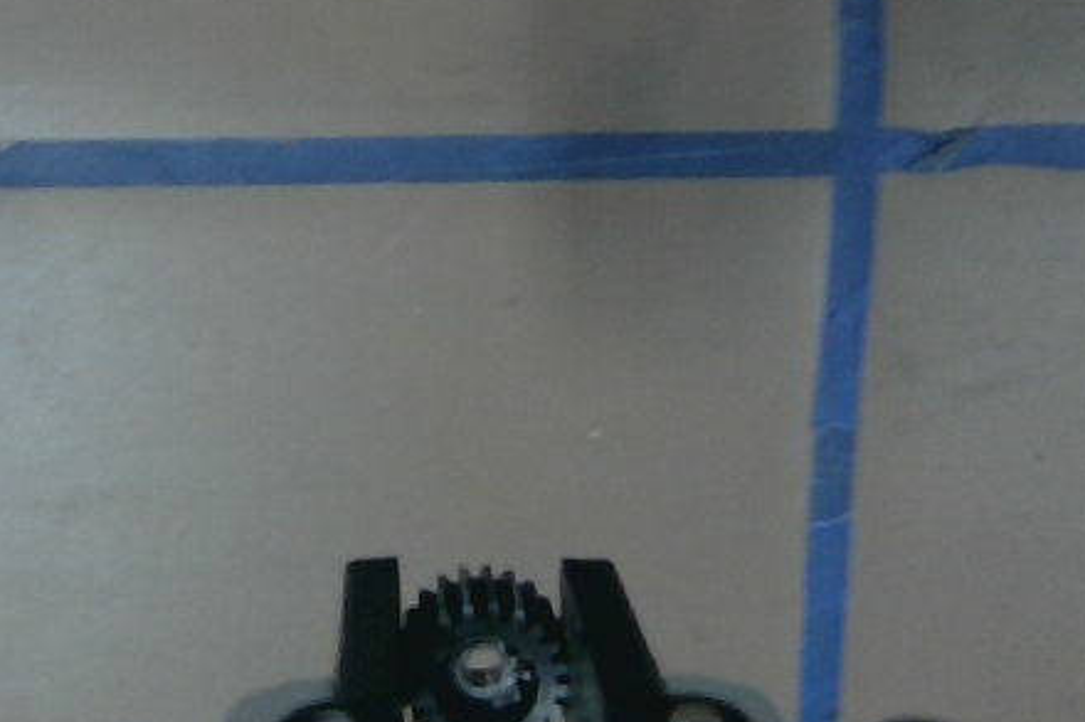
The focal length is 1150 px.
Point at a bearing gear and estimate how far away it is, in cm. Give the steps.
Pixel: (479, 632)
Edge pixels: (419, 665), (560, 656)
Size in the image = √((560 − 419)² + (665 − 656)²) = 141 px
Actual size ≈ 1.7 cm
Depth = focal length × actual size ÷ size in the image = 1150 × 1.7 ÷ 141 = 13.9 cm
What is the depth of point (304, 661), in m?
0.260
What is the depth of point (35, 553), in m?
0.252
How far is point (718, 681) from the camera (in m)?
0.266
